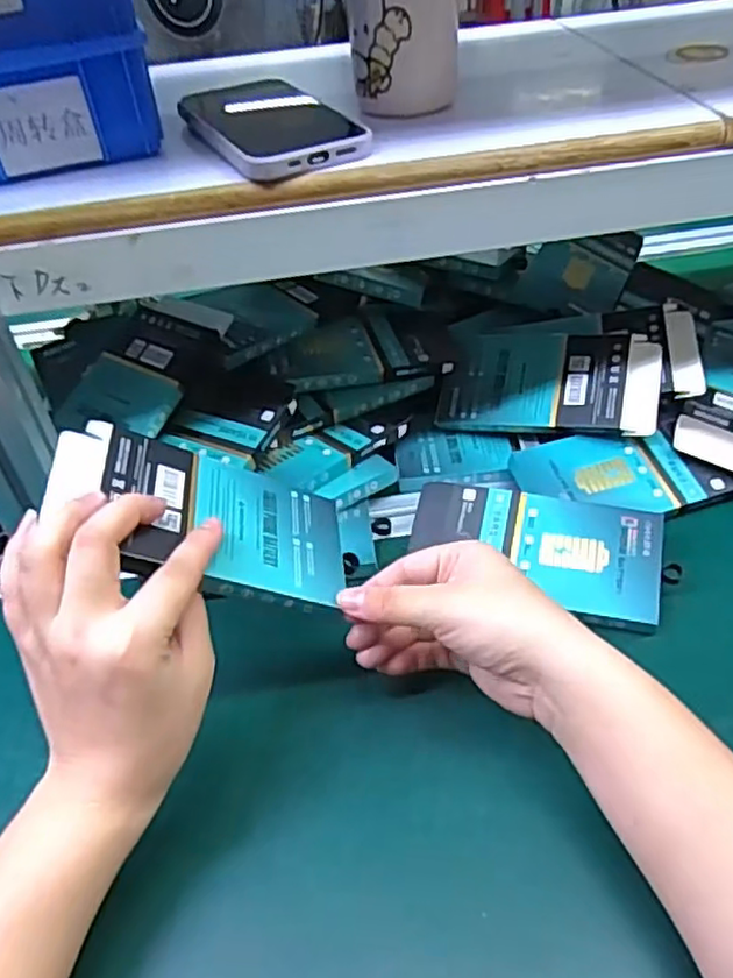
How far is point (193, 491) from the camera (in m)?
0.383
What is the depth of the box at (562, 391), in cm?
56.0
